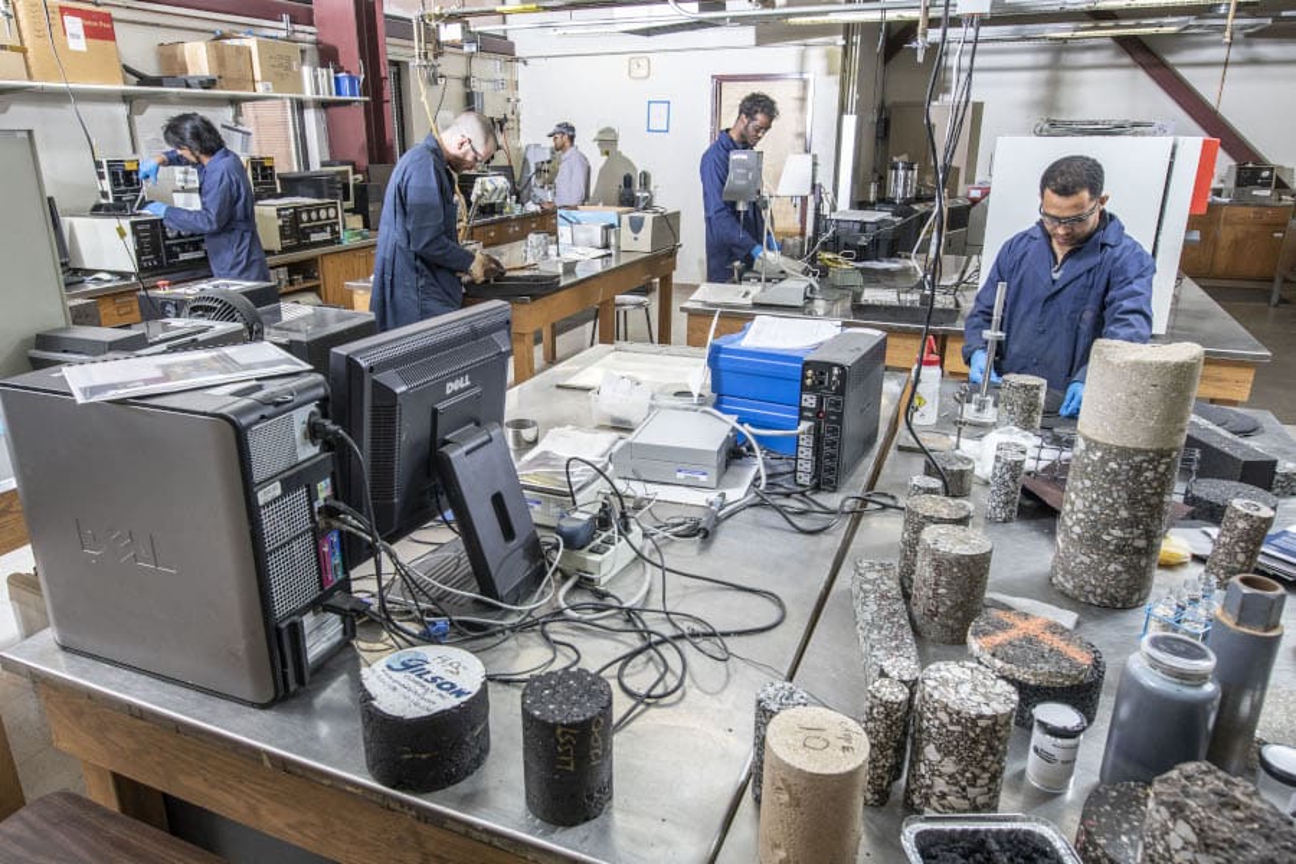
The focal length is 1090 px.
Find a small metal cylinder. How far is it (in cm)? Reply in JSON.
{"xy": [1243, 664], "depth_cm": 110.2}
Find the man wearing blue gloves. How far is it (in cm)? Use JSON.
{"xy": [1064, 285], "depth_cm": 247.0}
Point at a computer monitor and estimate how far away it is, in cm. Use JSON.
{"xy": [438, 439], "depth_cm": 143.9}
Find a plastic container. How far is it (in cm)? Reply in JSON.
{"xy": [1161, 709], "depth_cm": 105.5}
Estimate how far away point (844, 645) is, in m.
1.400
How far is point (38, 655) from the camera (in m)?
1.357
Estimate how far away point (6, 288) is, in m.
1.959
